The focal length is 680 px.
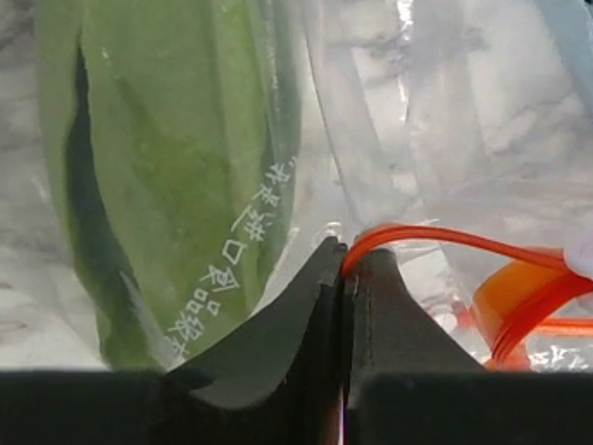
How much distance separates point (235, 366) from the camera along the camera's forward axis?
82 millimetres

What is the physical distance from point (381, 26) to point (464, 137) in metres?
0.085

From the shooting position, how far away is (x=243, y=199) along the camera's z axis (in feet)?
0.658

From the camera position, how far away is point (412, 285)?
14.26 inches

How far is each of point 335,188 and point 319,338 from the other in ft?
0.750

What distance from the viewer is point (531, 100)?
13.43 inches

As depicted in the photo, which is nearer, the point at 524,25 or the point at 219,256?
the point at 219,256

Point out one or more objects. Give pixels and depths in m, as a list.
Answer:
- long green leafy vegetable (154, 90): 0.194 m

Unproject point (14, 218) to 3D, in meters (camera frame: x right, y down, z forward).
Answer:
(-0.097, -0.002, 0.249)

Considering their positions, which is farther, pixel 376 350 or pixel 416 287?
pixel 416 287

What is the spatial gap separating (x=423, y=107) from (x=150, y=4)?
0.543 feet

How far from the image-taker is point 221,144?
0.198 meters

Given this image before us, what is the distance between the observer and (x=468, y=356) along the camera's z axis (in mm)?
84

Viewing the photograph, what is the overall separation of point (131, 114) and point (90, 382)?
17.0cm

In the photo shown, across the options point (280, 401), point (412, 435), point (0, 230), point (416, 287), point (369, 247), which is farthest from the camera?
point (416, 287)

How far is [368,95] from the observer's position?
0.980 feet

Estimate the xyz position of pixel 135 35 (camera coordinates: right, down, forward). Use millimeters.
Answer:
(-44, -52, 189)

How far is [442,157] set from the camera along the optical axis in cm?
33.9
